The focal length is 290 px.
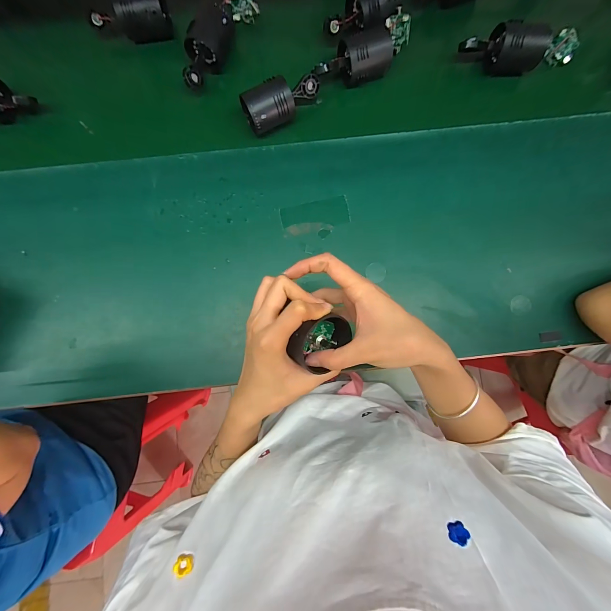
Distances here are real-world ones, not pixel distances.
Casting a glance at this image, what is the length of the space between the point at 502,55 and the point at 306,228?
1.283 ft

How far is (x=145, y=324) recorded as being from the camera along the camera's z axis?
418 millimetres

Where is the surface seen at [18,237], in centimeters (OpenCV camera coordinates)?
(-42.1, -10.0, 42.9)

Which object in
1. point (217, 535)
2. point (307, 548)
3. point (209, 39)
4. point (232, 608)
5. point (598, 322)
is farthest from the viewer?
point (209, 39)

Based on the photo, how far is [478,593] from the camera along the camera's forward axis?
0.167 meters

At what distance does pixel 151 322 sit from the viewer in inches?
16.45

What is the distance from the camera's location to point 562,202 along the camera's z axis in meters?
0.441

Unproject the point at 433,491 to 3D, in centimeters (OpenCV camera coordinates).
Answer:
(9.6, 14.0, 22.0)

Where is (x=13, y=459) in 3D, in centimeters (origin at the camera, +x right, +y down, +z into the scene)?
(-34.8, 18.3, 34.8)

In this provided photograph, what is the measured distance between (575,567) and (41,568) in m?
0.676

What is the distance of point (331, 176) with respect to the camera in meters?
0.437

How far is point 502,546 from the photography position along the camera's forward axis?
0.602 feet

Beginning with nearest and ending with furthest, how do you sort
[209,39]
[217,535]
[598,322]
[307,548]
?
[307,548] → [217,535] → [598,322] → [209,39]

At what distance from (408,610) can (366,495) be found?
75 mm

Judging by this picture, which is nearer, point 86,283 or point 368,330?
point 368,330

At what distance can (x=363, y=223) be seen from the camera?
1.432 feet

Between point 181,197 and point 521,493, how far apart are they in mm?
504

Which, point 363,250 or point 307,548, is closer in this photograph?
point 307,548

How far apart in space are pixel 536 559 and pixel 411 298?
298mm

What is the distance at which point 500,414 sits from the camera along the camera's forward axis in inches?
13.05

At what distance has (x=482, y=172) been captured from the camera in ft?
1.459

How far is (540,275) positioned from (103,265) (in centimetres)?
63.5
